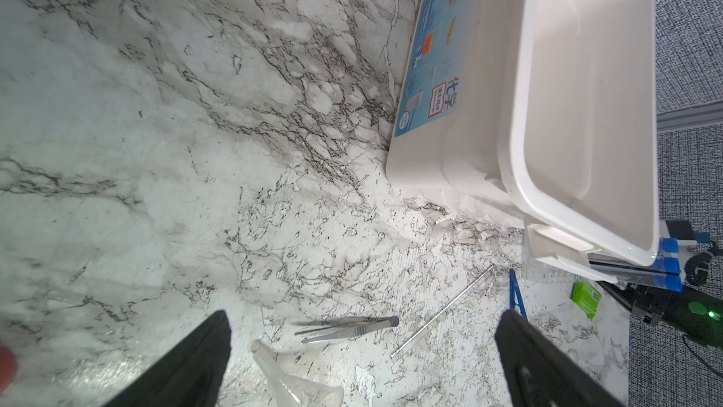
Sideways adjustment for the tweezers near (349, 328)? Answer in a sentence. The lateral move that lines the hand up with the tweezers near (349, 328) is 1.0 centimeters left.
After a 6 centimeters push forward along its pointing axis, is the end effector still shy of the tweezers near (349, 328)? yes
